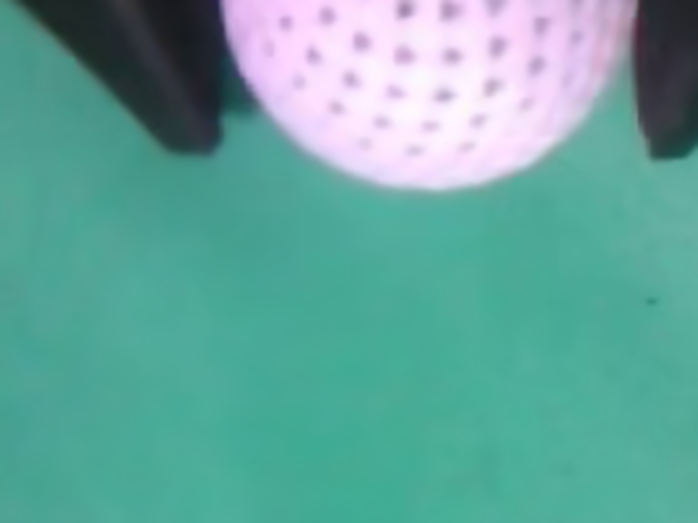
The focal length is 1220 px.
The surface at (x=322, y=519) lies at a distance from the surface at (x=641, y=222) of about 0.051 m.
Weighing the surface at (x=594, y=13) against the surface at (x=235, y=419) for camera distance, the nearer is the surface at (x=594, y=13).
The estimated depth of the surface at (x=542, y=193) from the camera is 0.144 m.
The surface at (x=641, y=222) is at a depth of 0.143 m.
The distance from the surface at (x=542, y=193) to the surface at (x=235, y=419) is 0.044 m.
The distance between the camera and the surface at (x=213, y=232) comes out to 0.145 m.
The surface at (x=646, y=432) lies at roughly 0.137 m from the camera.
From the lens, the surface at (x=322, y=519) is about 0.136 m away.
